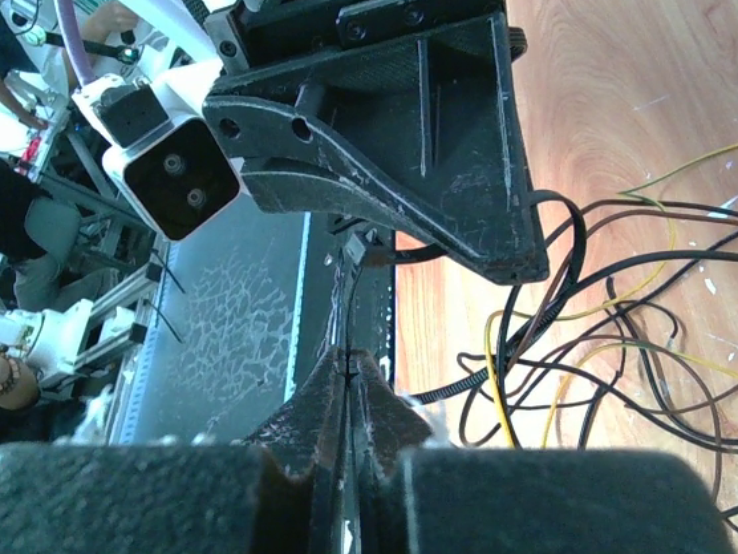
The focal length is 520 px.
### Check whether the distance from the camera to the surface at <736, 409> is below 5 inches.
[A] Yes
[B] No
B

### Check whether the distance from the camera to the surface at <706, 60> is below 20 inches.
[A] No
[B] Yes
B

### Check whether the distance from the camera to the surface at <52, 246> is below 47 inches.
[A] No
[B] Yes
A

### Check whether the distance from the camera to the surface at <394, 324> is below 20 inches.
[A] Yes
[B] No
A

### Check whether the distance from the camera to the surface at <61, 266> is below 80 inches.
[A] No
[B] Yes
A

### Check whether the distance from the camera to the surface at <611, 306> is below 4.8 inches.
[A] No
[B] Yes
A

